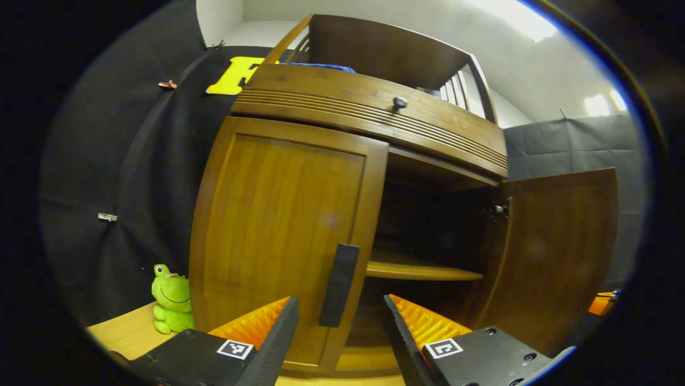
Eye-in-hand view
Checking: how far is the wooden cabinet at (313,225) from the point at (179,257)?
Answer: approx. 761 millimeters
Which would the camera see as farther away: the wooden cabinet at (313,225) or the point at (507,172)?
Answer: the point at (507,172)
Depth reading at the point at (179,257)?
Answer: approx. 613 millimeters
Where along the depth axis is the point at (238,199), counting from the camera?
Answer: approx. 279 millimeters
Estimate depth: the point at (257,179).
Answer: approx. 287 millimeters
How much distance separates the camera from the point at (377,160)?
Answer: approx. 309 millimeters
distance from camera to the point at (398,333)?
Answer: approx. 87 millimeters
